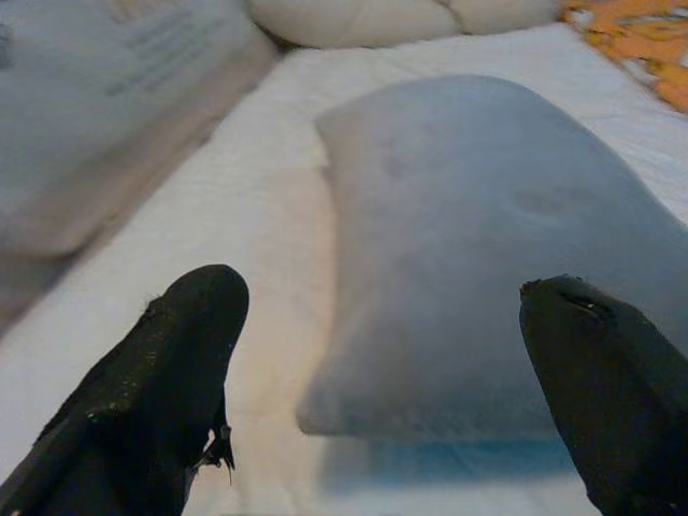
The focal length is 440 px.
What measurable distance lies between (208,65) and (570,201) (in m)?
0.765

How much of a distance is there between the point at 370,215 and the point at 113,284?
0.321m

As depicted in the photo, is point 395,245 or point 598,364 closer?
point 598,364

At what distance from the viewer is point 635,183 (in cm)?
27.7

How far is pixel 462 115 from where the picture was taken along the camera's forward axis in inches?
13.40

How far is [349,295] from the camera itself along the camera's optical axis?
273mm

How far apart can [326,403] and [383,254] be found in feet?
0.307

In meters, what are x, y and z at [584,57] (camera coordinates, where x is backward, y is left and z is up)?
(-0.812, -0.440, 0.373)

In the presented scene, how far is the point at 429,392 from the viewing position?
22.4 centimetres

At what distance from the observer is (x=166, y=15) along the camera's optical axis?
731mm

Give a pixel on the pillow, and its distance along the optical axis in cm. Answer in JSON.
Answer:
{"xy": [483, 246], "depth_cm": 24.4}

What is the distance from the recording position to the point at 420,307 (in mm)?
235

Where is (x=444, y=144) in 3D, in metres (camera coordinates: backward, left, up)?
(-0.315, -0.070, 0.081)

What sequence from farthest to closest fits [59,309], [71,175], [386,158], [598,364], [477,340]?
[71,175]
[59,309]
[386,158]
[477,340]
[598,364]

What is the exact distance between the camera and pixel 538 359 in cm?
9.3

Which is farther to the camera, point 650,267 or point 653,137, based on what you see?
point 653,137

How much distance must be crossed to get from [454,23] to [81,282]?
3.107 ft

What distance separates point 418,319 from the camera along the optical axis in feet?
0.760
